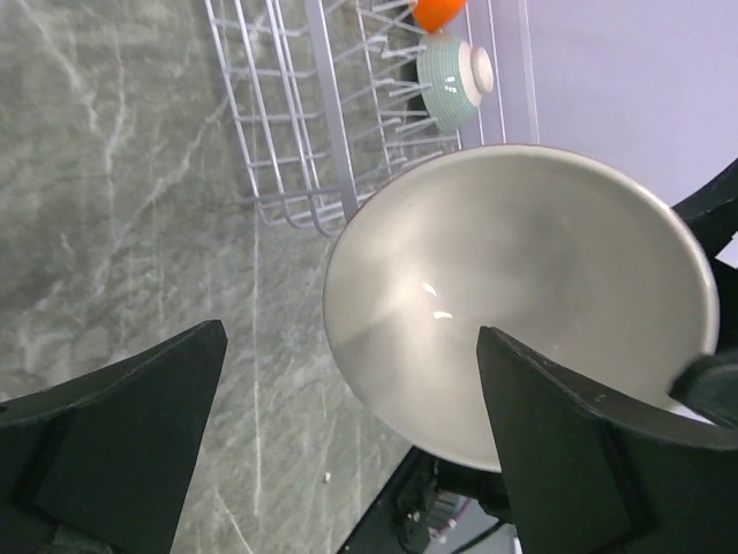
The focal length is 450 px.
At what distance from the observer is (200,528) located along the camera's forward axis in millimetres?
296

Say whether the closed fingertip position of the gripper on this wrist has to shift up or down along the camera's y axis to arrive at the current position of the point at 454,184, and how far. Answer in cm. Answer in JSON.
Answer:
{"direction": "up", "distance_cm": 4.8}

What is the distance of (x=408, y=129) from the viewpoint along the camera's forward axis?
0.520m

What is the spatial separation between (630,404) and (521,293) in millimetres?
85

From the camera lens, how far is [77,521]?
7.6 centimetres

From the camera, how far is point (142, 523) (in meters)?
0.097

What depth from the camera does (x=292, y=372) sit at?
1.202ft

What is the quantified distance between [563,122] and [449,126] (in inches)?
7.36

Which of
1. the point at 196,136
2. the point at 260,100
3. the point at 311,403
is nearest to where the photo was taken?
the point at 196,136

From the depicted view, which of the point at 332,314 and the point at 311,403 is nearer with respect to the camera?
the point at 332,314

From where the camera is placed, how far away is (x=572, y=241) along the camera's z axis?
0.495 feet

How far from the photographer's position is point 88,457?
78 millimetres

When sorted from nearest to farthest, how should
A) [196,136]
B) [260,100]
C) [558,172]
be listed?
[558,172] → [196,136] → [260,100]

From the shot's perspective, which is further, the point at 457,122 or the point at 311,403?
the point at 457,122

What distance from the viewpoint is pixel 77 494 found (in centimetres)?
7.5

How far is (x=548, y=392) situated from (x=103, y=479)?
87 millimetres

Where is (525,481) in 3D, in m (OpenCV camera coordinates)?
(0.036, 0.046, 0.103)

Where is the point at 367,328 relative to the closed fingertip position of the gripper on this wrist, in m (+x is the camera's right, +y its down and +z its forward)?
(0.006, -0.001, 0.008)

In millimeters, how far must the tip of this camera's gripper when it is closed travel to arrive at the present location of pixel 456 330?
47

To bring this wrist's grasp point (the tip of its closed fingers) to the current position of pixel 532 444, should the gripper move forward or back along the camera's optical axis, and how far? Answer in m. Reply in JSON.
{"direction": "back", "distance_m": 0.050}

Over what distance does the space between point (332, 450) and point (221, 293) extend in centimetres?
18.6

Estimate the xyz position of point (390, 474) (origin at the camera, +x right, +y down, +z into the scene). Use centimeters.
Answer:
(2.5, 21.1, 48.7)

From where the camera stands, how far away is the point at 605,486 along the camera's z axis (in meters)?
0.068

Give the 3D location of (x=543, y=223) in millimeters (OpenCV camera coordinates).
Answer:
(59, -19, 150)

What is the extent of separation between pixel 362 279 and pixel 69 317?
0.176 metres

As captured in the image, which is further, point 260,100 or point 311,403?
point 311,403

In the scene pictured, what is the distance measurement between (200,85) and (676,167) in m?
0.556
